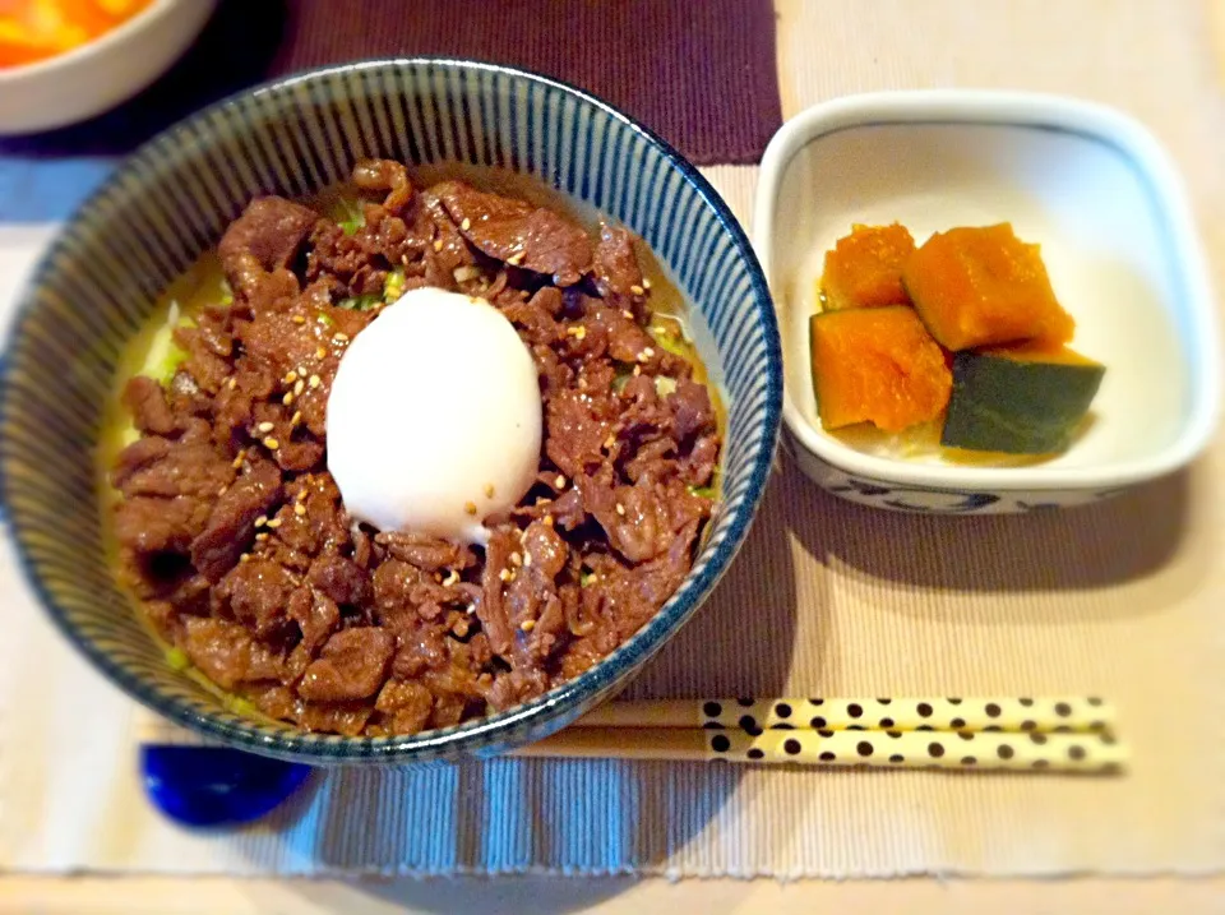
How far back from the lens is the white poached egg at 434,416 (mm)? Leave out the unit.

253

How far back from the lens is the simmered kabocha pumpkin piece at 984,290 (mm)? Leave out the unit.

291

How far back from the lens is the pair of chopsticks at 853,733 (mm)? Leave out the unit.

270

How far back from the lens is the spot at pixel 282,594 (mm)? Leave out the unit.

252

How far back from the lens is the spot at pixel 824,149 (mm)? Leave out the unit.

313

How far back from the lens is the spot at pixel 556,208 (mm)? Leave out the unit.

288

